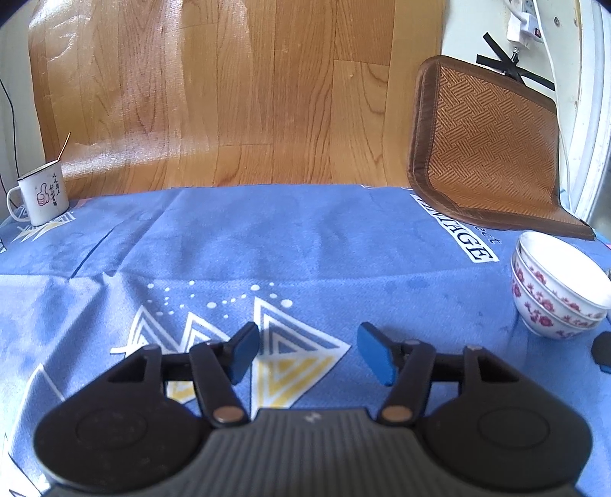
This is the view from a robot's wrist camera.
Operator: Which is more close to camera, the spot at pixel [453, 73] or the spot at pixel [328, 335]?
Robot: the spot at pixel [328, 335]
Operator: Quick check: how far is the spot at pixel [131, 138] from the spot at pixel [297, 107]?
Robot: 28.9 centimeters
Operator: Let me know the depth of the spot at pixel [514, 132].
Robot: 37.7 centimeters
